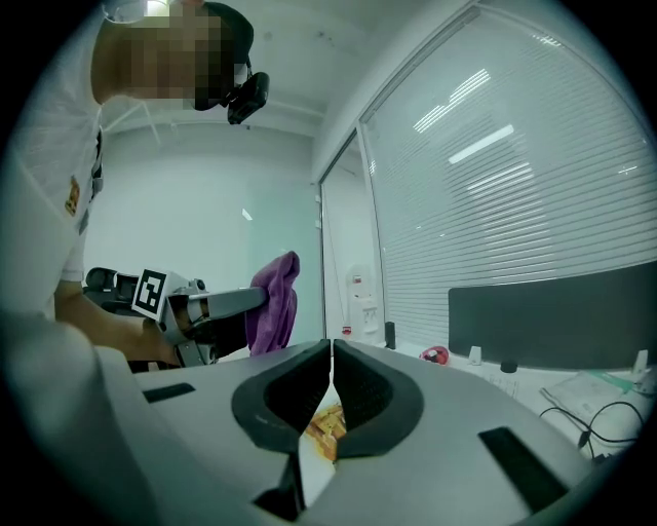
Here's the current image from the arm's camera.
Input: The cloth at (272, 303) or pixel (256, 160): which one is farther away from the camera?
Output: pixel (256, 160)
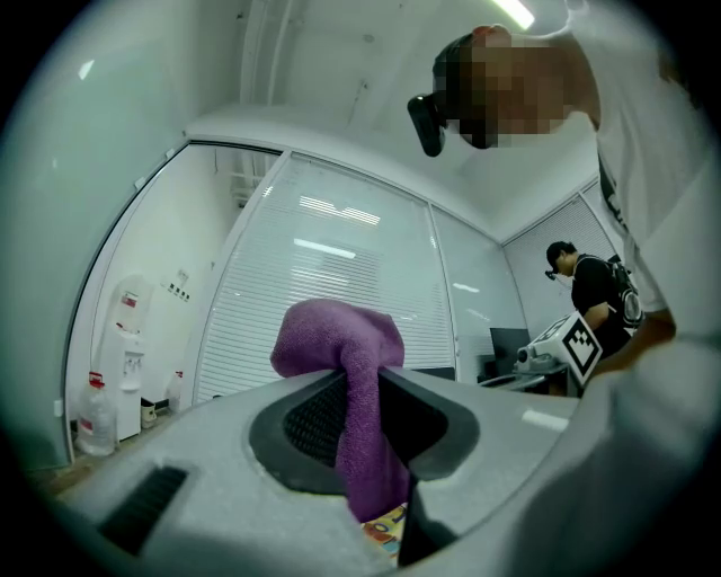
Input: The cloth at (350, 371) or pixel (265, 167): which one is farther away from the camera?
Output: pixel (265, 167)
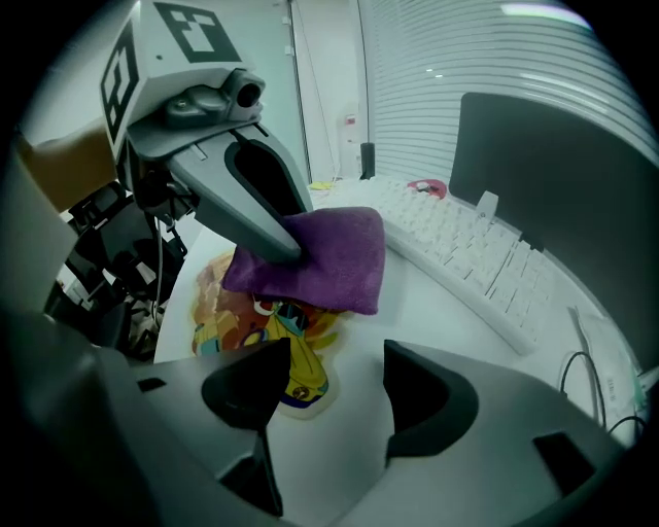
Input: Pixel (198, 262) or the white keyboard at (463, 252): which one is farther away from the camera?
Output: pixel (198, 262)
